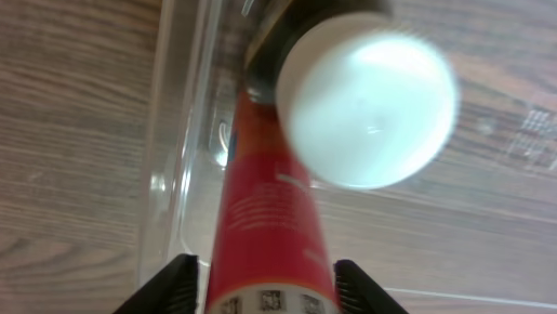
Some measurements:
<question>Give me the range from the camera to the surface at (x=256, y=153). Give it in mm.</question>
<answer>The camera is 105 mm from the surface at (x=256, y=153).</answer>
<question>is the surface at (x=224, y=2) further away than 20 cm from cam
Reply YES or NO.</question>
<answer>NO</answer>
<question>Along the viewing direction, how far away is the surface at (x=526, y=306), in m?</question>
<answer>0.287 m.</answer>
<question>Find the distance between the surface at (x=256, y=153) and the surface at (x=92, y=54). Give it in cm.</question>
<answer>roughly 10.6 cm</answer>
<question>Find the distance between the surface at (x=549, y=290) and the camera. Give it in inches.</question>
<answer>Estimated at 11.0 in.</answer>
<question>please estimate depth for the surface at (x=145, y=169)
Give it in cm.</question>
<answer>Estimated at 19.0 cm.</answer>
